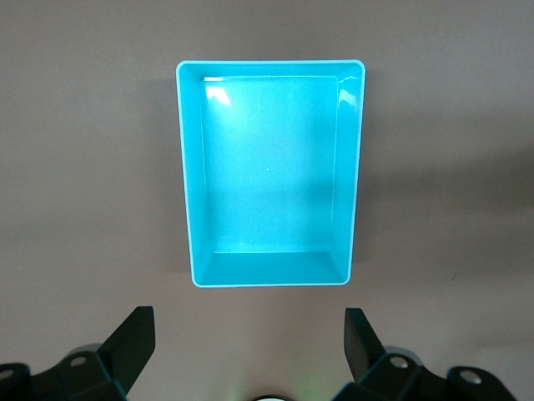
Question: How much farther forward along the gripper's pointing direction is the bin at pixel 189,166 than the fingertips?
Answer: I'd say 307mm.

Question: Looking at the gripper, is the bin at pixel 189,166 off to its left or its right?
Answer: That's left.

